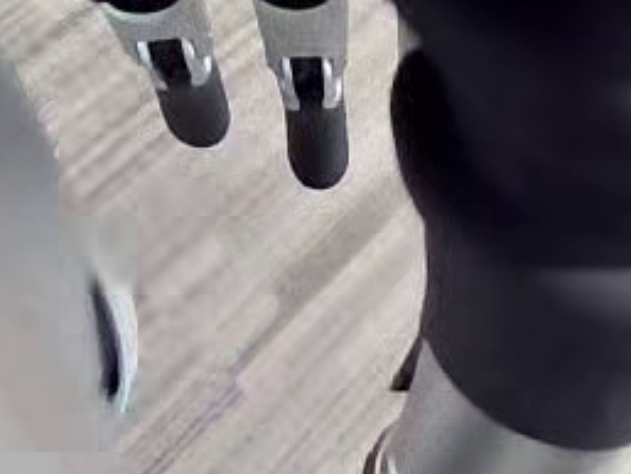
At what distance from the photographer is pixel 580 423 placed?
8.9 centimetres

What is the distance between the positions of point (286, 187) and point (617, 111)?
1.977ft

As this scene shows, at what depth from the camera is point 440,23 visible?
0.241 feet

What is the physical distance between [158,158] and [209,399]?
20.7 centimetres

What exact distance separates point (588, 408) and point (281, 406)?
59.1 centimetres

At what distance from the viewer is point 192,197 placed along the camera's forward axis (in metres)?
0.637

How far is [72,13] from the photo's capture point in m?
0.623

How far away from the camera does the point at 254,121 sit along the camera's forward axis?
0.663 metres

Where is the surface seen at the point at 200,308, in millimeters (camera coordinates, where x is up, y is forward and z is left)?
(-61, 641, 97)

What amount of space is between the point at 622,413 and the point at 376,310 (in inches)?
23.51

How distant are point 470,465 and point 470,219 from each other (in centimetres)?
6.3

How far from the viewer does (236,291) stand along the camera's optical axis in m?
0.647

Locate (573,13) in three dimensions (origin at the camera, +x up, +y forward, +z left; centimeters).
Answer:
(2.0, 6.7, -2.4)

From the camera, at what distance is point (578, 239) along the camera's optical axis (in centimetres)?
7.0

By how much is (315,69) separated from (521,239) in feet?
0.369

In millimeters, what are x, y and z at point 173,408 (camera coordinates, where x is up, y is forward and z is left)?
(-146, 635, 119)

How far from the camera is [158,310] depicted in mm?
634

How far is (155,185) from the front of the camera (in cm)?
63.0
